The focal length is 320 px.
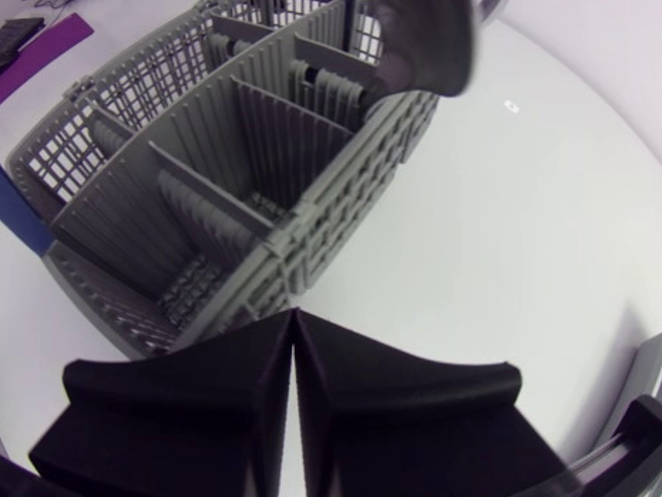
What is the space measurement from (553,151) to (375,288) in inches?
10.39

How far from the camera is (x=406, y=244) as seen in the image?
227 millimetres

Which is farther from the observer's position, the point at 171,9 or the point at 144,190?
the point at 171,9

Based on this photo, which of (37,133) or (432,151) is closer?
(37,133)

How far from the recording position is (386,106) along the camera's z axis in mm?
129

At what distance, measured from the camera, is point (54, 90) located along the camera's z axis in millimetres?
287

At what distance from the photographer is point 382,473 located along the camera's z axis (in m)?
0.035

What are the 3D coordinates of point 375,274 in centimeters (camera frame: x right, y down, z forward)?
(3.0, 1.7, 21.7)

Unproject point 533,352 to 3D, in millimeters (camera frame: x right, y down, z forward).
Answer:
(153, 79, 200)

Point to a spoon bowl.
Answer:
(426,33)

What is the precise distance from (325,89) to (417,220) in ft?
0.391

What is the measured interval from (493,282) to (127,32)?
0.574m

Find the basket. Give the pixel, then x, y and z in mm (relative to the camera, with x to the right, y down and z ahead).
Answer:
(224, 177), at (-61, -41, 176)

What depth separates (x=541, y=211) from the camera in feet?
0.821

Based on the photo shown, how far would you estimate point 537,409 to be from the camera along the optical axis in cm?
18.2

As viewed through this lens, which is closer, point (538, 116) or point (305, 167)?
point (305, 167)

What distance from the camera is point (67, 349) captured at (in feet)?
0.567

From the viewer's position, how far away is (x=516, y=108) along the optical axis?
1.004ft

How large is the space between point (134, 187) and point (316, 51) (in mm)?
118
